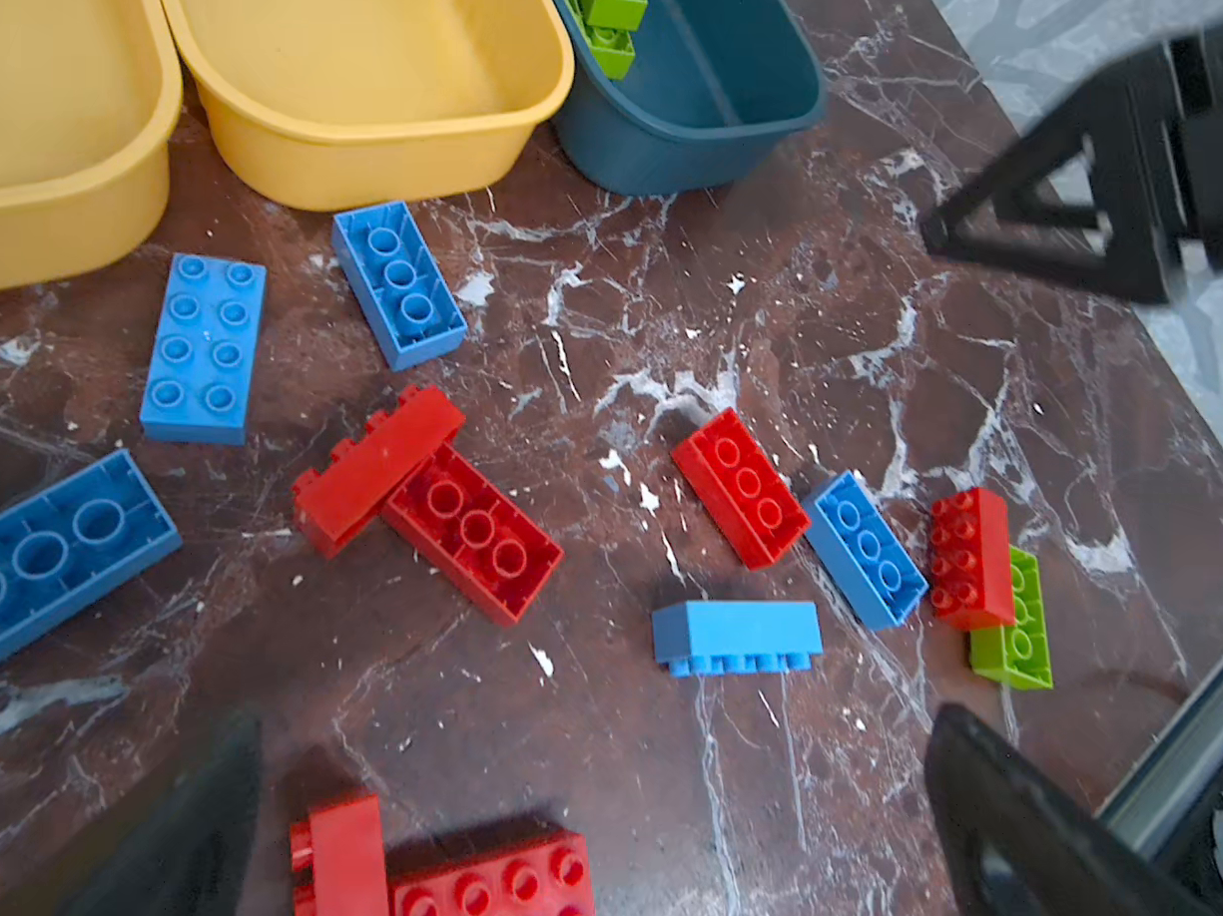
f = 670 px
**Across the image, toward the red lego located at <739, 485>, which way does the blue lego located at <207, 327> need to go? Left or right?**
right

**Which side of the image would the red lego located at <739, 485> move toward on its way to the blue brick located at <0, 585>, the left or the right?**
left

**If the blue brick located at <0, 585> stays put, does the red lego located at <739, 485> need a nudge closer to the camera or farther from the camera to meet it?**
closer

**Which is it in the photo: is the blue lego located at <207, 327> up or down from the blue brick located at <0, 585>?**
up

